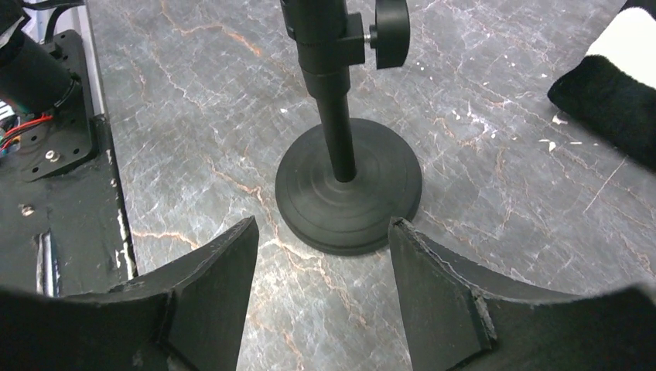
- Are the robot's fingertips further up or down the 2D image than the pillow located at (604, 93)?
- down
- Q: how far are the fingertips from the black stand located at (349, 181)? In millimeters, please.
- approximately 97 millimetres
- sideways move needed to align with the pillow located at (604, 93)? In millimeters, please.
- right 190 millimetres
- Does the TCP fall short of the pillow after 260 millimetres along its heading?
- no
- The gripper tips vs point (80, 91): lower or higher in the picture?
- lower
